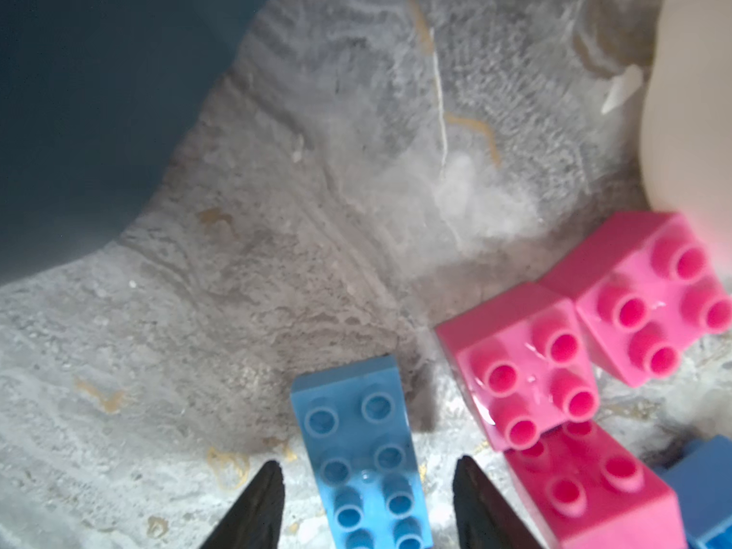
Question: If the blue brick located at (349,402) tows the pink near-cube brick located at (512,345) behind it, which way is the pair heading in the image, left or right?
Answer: left

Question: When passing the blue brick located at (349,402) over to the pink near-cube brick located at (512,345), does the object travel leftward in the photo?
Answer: no

